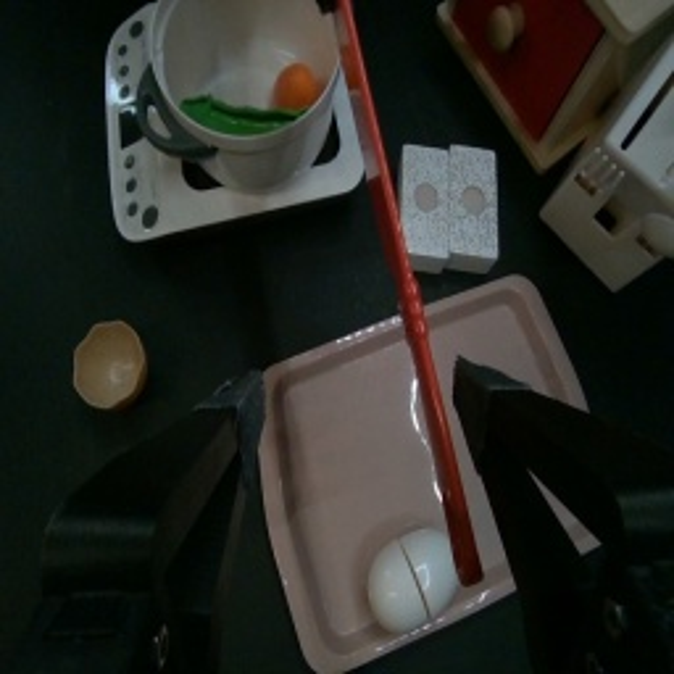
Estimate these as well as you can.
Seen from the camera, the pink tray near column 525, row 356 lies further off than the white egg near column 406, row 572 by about 6 centimeters.
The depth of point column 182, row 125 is 24 centimeters.
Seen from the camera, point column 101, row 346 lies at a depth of 26 centimeters.
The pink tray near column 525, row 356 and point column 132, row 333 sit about 26 centimeters from each other.
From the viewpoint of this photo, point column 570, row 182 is 27 centimeters away.
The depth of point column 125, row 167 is 28 centimeters.
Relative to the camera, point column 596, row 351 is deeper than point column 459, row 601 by 4 centimeters.
